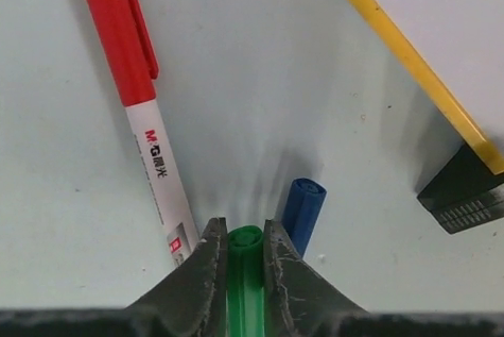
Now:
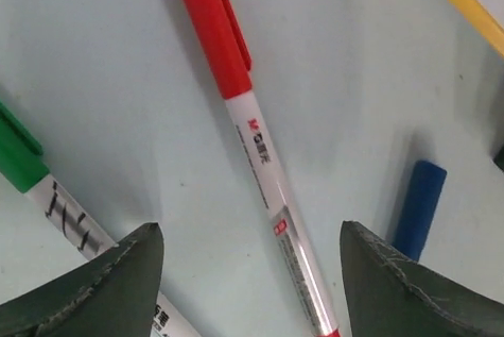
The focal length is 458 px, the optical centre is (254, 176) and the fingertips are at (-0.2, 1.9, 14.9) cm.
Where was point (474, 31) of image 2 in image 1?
[400, 64]
